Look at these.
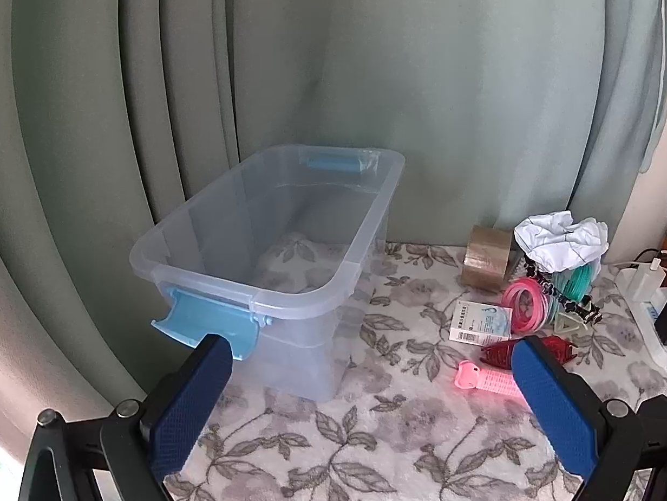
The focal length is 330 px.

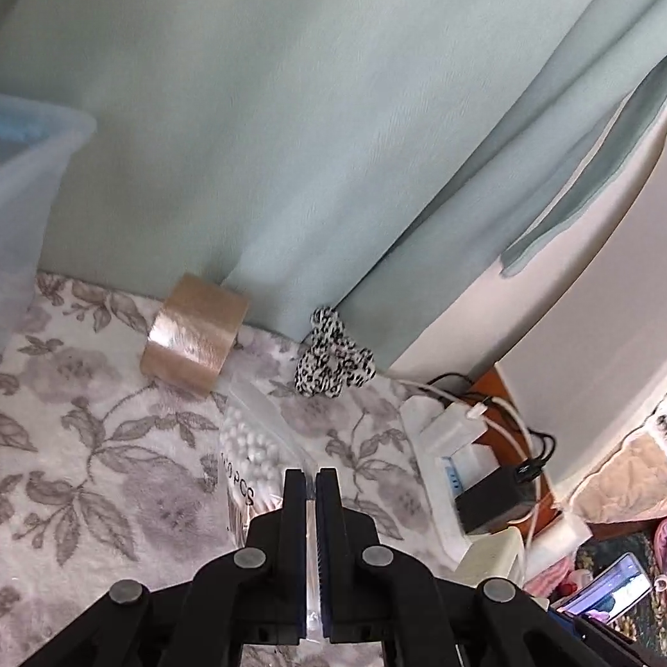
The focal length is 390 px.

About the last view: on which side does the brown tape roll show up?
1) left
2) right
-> 1
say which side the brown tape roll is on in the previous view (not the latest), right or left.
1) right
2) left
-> 1
